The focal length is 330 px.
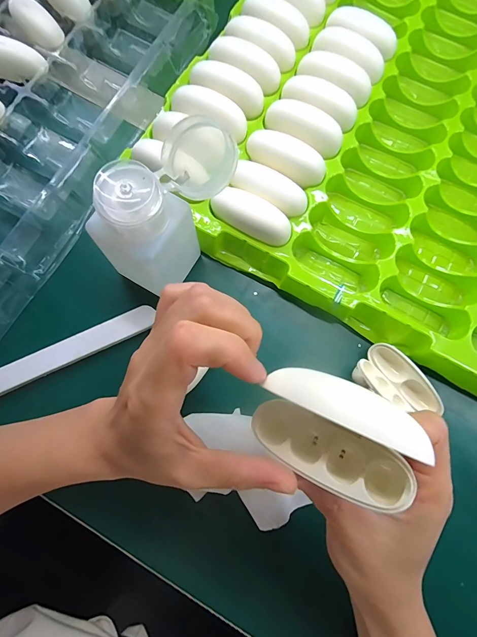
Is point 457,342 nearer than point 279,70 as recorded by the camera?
Yes

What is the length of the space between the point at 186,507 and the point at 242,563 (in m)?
0.095

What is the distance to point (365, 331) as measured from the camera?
26.9 cm

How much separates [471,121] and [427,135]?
0.040 metres

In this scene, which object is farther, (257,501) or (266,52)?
(266,52)

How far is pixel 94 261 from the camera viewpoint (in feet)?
0.966

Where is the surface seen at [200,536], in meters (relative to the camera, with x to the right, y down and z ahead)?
(-0.048, 0.278, 0.421)

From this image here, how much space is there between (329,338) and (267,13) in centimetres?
29.5

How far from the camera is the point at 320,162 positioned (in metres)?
0.267

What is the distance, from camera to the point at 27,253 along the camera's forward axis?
0.278m

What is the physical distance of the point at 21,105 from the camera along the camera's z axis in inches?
11.16

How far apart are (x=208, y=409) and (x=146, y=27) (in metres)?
0.358

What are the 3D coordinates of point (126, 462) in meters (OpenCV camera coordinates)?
(-0.057, 0.074, 0.169)

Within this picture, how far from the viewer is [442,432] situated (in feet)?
0.487

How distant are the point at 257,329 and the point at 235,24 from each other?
0.306 m

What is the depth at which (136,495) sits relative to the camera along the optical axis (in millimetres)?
419

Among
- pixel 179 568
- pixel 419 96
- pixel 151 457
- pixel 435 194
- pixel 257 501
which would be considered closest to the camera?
pixel 151 457

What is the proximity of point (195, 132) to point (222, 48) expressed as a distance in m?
0.166

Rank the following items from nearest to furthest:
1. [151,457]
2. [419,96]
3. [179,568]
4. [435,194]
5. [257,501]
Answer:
1. [151,457]
2. [257,501]
3. [435,194]
4. [419,96]
5. [179,568]

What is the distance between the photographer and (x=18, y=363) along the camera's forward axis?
0.254 m

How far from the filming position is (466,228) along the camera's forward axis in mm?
292

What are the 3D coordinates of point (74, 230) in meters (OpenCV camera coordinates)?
(-0.136, -0.073, 0.274)
